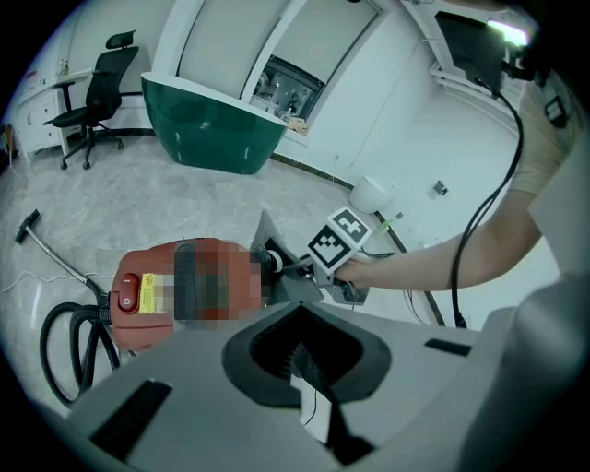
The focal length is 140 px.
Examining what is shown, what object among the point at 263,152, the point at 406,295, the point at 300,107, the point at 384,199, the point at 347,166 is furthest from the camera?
the point at 347,166

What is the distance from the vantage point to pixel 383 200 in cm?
183.7

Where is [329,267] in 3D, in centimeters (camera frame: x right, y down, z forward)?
(4.7, 4.9, 20.3)

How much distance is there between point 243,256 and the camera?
239 mm

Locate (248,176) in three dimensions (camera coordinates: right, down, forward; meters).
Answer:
(-0.451, -0.535, 1.175)

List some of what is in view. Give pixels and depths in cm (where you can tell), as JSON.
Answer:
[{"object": "vacuum", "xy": [174, 289]}, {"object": "green counter", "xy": [216, 124], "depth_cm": 71.0}, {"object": "office chair", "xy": [91, 101]}]

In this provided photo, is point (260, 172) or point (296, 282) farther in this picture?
point (260, 172)

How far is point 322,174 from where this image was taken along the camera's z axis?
6.745 ft

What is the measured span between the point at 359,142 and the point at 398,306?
2.14 m

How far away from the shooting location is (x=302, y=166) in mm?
1871

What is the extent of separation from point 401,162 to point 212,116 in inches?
98.38

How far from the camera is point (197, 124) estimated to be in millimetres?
661

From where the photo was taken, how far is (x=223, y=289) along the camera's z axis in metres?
0.19

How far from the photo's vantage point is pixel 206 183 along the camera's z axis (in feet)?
2.89

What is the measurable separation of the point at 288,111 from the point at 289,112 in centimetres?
1.5

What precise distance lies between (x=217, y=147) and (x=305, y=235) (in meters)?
0.95

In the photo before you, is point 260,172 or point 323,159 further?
point 323,159

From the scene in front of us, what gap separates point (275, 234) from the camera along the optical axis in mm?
354
